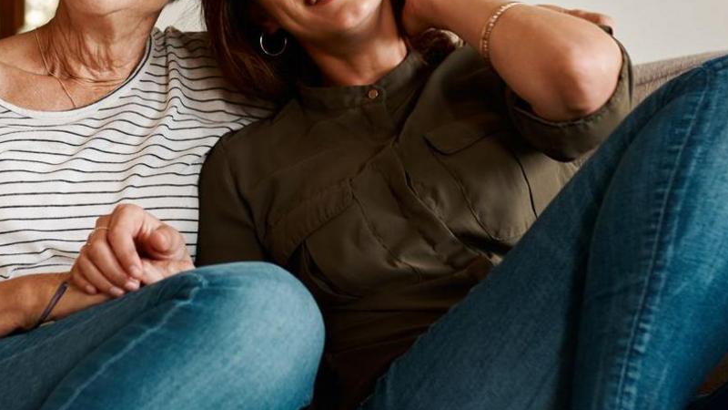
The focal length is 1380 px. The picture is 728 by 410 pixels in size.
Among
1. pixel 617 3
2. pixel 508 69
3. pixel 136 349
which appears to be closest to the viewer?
pixel 136 349

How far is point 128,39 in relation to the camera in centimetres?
161

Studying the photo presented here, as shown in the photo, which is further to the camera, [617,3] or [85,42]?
[617,3]

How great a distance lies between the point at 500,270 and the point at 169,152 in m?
0.45

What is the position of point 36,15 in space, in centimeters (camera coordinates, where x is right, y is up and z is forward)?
(-144, 83, 597)

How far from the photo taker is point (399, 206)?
1.46 meters

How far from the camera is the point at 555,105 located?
4.61 feet

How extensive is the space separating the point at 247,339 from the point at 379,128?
0.47 meters

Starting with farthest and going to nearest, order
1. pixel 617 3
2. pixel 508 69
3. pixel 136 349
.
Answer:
pixel 617 3
pixel 508 69
pixel 136 349

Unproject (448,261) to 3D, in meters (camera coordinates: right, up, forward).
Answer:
(0.09, -0.06, 1.44)

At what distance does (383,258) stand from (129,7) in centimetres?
43

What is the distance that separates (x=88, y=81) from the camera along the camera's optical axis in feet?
5.23

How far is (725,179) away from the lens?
117cm

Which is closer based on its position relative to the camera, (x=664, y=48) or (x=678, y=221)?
(x=678, y=221)

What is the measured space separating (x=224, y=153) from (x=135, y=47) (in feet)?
0.63

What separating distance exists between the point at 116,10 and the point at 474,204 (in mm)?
465

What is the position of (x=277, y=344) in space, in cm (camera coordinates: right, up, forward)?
(-7, -12, 115)

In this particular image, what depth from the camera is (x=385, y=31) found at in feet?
5.24

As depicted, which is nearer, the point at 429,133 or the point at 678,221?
the point at 678,221

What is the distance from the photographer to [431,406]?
123 centimetres

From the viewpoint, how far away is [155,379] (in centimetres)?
109

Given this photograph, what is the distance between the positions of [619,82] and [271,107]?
435mm

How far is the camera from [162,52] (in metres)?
1.66
